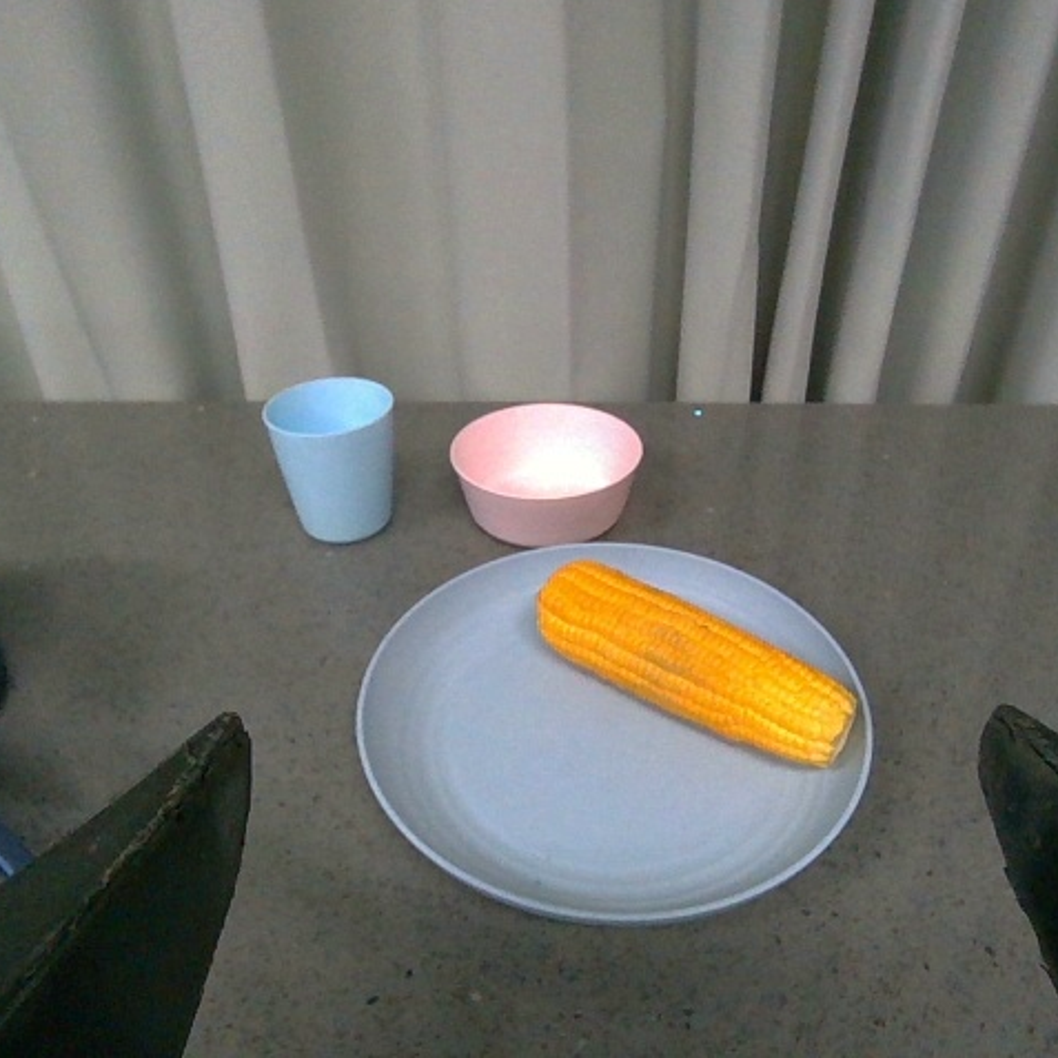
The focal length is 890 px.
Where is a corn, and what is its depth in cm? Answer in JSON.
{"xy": [624, 631], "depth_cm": 40.7}
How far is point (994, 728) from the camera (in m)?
0.098
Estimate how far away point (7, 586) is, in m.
0.522
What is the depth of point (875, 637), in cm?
47.3
